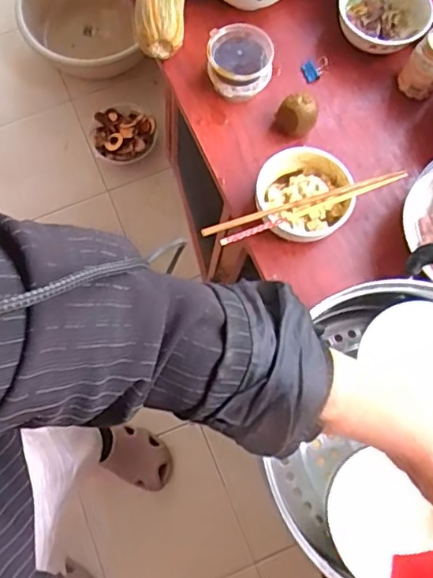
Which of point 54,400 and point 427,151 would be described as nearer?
point 54,400

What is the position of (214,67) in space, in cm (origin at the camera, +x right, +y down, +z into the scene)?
(-0.2, -26.7, 66.8)

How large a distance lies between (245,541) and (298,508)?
71.2 cm

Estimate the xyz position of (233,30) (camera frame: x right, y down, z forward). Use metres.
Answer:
(0.021, -0.316, 0.673)

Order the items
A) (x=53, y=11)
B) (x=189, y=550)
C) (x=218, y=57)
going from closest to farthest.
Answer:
1. (x=218, y=57)
2. (x=189, y=550)
3. (x=53, y=11)

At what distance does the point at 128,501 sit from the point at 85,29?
117.2cm

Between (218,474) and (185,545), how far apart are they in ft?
0.498

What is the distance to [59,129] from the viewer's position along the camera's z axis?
4.694 feet

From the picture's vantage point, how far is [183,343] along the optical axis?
0.298 meters

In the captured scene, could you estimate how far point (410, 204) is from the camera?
26.11 inches

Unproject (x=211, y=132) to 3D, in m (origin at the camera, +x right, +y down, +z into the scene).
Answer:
(-0.006, -0.197, 0.705)

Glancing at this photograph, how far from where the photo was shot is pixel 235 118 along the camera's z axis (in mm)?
712

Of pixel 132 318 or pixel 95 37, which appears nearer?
pixel 132 318

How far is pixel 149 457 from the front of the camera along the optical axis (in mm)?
1231

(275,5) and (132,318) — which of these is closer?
(132,318)

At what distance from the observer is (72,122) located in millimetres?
1415

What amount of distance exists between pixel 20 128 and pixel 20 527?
126.3cm

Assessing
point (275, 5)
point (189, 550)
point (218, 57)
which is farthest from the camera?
point (189, 550)

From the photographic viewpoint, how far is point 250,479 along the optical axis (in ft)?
4.085

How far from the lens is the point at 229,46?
68.0 cm

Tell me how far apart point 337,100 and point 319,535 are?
19.19 inches

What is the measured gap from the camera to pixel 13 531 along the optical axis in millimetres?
388

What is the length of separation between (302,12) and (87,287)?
62.7 centimetres
